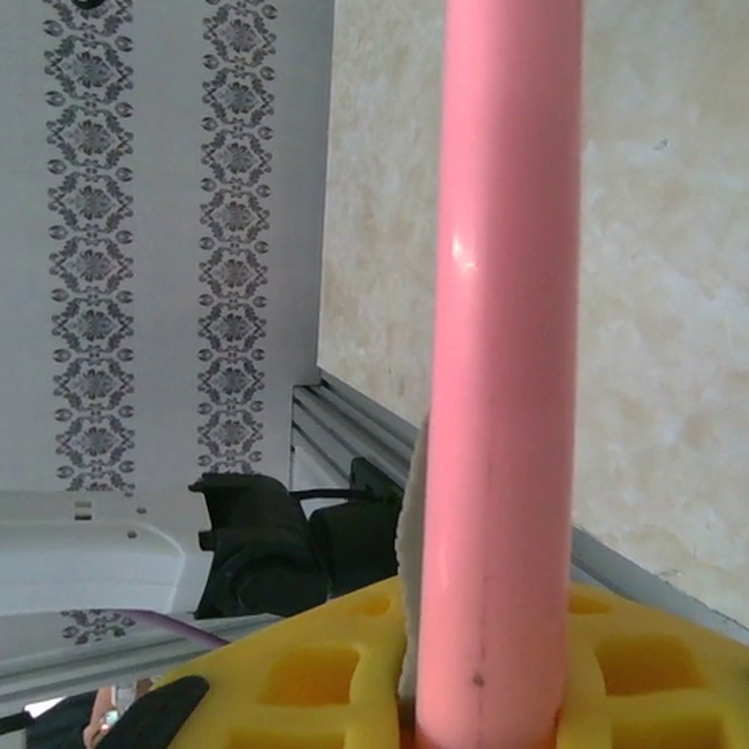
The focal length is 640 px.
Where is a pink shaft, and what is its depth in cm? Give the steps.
Position in the image: (500, 487)
Opposite edges: (434, 359), (574, 365)
Size in pixels = √((574 - 434)² + (365 - 359)²) = 140 px
Real size ≈ 1.3 cm
Distance from the camera = focal length × real size / size in pixels = 640 × 1.3 / 140 = 5.9 cm
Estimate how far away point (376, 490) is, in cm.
49.4
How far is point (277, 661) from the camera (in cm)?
7.0
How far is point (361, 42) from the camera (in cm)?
53.7
